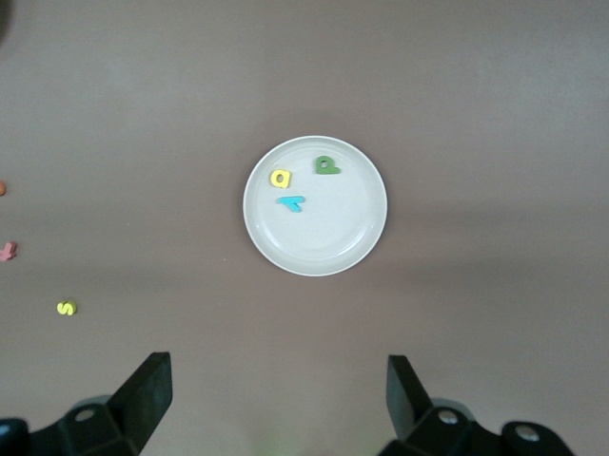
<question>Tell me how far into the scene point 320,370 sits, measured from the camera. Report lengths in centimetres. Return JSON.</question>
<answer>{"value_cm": 60.1}</answer>
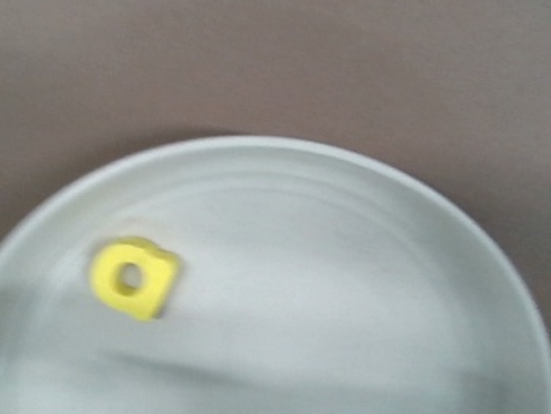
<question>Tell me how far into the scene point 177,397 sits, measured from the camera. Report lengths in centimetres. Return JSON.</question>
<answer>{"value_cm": 21.6}</answer>
